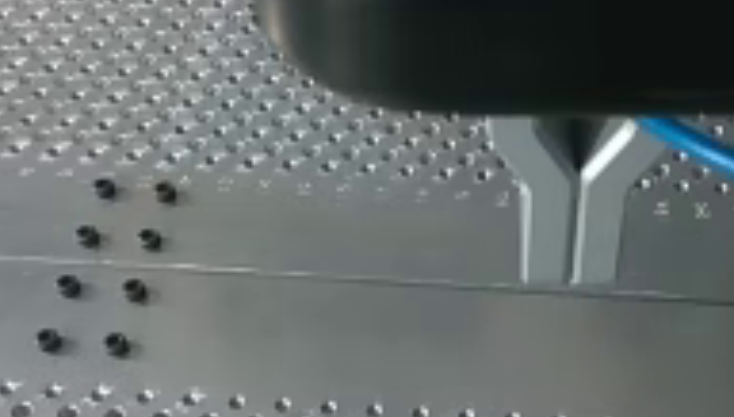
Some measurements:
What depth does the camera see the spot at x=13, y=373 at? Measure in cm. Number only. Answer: 52.7
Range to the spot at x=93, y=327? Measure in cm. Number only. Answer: 54.0
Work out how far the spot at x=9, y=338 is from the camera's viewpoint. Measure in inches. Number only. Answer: 21.2
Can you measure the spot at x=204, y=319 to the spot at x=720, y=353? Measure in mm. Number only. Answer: 234
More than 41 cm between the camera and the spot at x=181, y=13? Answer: Yes
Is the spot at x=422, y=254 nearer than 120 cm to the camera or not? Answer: Yes
